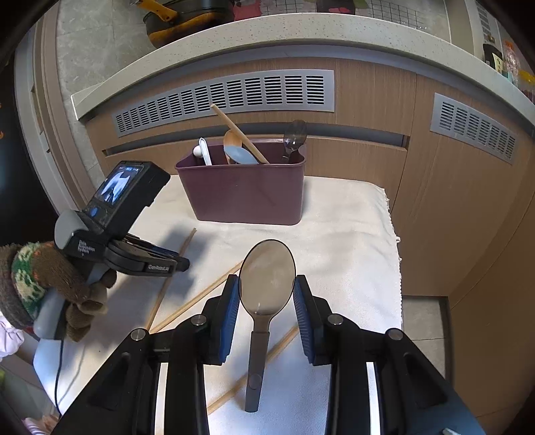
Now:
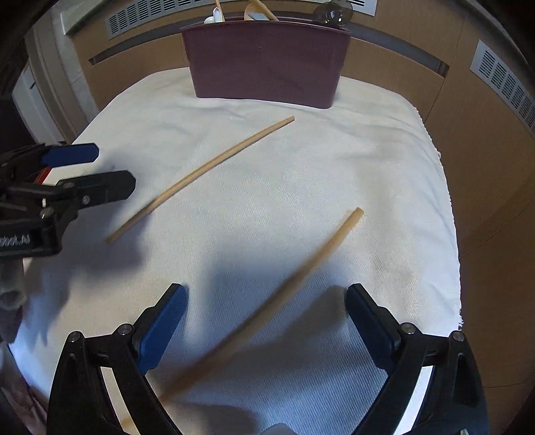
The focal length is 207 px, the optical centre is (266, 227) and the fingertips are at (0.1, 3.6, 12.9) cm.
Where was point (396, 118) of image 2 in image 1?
[354, 219]
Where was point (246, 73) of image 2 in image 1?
[231, 204]
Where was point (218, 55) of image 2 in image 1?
[208, 190]
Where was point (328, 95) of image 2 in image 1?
[295, 214]
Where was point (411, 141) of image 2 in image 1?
[364, 244]
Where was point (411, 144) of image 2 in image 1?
[363, 248]
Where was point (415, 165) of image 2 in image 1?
[363, 269]
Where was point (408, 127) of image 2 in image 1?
[364, 227]
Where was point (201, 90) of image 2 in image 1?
[200, 215]
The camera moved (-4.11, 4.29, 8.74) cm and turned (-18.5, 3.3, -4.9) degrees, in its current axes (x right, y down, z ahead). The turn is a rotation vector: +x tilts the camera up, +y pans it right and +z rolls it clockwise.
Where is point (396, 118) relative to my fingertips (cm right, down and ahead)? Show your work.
Match in image 1: (354, 219)
Lens distortion: too large to triangulate
Estimated depth ≈ 19.8 cm
Right of the camera ≈ 16.6 cm
Down from the camera ≈ -13.9 cm
Offset = (right, down, depth) − fingertips = (16.6, -13.9, 19.8) − (0.1, 3.6, 12.9) = (16.5, -17.5, 6.9) cm
Between the fingers? no
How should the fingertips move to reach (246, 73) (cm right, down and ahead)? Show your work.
Match in image 1: (231, 204)
Lens distortion: too large to triangulate
Estimated depth ≈ 18.6 cm
Right of the camera ≈ -2.3 cm
Down from the camera ≈ -17.6 cm
Offset = (right, down, depth) − fingertips = (-2.3, -17.6, 18.6) − (0.1, 3.6, 12.9) = (-2.4, -21.2, 5.7) cm
Between the fingers? no
